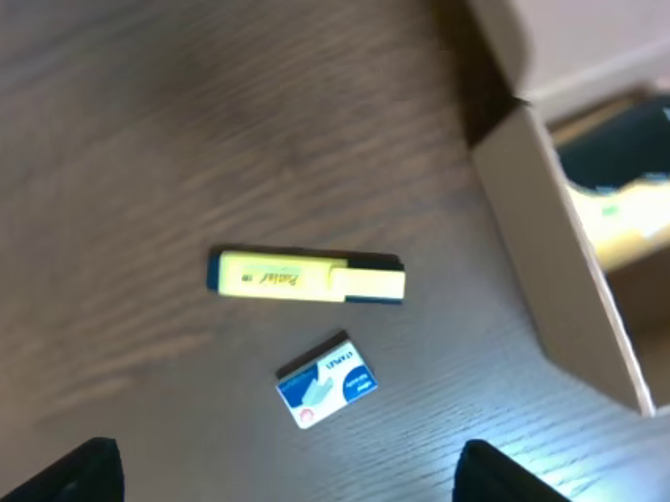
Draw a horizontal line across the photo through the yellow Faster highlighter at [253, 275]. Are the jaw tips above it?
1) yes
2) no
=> 2
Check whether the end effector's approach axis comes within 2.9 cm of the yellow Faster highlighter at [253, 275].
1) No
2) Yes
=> 1
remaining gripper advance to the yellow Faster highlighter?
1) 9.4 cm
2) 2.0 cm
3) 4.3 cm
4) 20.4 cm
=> 4
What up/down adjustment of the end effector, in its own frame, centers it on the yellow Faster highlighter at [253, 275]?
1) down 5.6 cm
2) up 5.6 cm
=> 1
